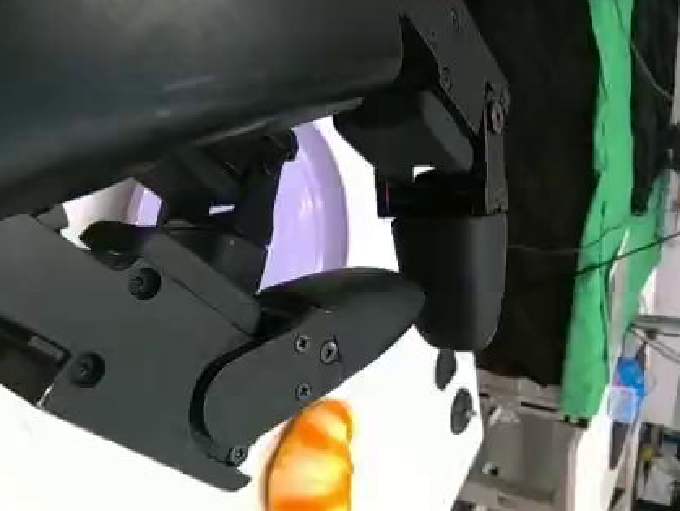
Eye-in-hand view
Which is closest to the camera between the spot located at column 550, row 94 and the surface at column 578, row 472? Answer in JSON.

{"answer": "spot located at column 550, row 94"}

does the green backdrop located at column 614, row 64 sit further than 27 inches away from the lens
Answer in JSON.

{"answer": true}

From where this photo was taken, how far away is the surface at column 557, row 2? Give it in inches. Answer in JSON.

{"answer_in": 32.6}

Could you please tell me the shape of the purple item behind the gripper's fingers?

It looks round, with a curved rim.

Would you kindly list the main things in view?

Black robotic fingers, a purple dish, an orange-and-yellow item, a white table, black and green cloth, and cables.

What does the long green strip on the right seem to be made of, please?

It seems to be made of fabric.

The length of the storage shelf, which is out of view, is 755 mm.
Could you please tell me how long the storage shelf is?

The storage shelf is 755 mm long.

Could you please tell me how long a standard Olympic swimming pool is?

A standard Olympic swimming pool is 50 metres long.

